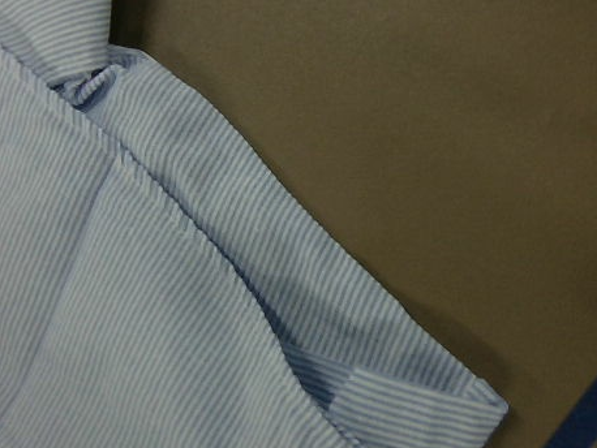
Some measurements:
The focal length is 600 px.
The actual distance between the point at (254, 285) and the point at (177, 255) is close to 1.2 inches.
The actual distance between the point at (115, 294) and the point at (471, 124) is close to 5.6 inches.
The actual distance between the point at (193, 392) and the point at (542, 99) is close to 6.0 inches.
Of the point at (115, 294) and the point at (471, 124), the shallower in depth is the point at (471, 124).
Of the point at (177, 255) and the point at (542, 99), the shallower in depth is the point at (542, 99).
